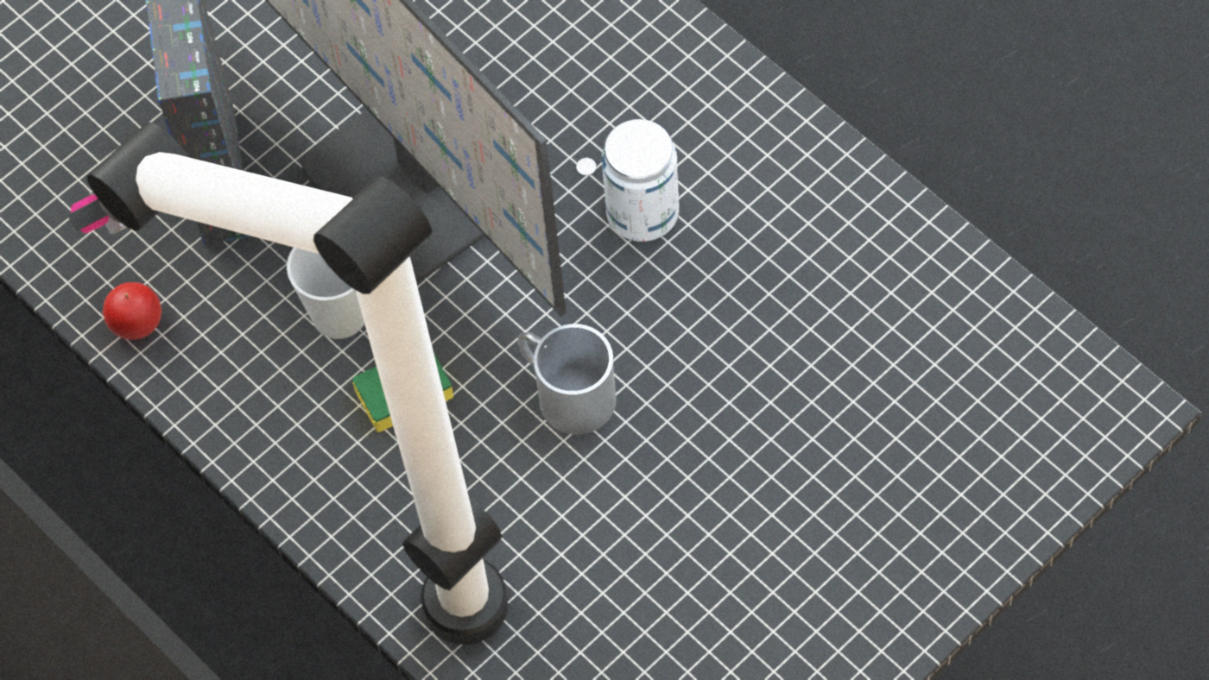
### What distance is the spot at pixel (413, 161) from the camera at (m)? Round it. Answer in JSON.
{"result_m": 3.6}

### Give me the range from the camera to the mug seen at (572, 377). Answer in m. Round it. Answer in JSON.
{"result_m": 3.5}

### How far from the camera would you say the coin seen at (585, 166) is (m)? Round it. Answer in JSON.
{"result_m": 3.6}

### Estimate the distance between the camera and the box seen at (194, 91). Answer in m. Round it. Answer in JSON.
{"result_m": 3.3}

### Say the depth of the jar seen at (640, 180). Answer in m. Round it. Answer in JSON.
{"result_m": 3.5}

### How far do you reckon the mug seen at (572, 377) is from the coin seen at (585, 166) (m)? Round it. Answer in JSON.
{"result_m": 0.3}

